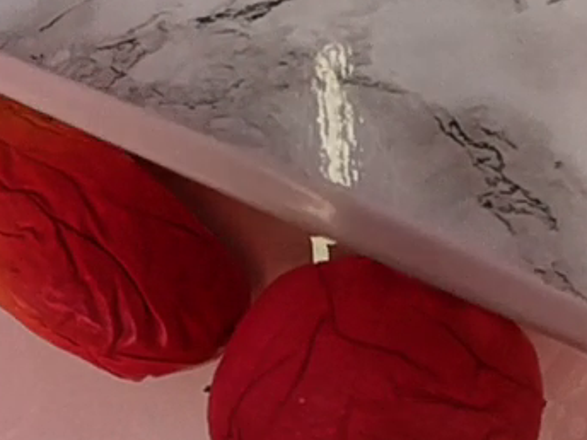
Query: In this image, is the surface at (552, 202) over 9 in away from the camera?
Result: Nope
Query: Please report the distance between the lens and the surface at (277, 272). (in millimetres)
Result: 154
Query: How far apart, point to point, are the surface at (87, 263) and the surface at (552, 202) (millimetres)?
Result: 114
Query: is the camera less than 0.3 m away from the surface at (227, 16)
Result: Yep
